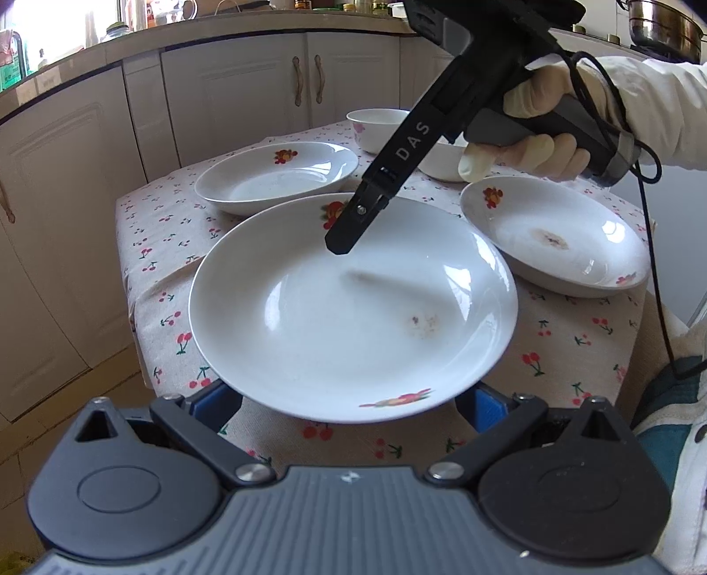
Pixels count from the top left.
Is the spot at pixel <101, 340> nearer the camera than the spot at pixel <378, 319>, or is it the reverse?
The spot at pixel <378, 319>, it seems.
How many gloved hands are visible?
One
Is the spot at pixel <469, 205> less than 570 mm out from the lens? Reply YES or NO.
YES.
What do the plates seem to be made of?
They seem to be made of glazed ceramic.
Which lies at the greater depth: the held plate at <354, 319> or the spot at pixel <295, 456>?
The held plate at <354, 319>, it's more distant.
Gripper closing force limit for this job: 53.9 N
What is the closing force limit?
53.9 N
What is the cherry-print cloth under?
The white plates and bowls
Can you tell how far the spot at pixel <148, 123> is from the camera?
Maybe 543 mm.
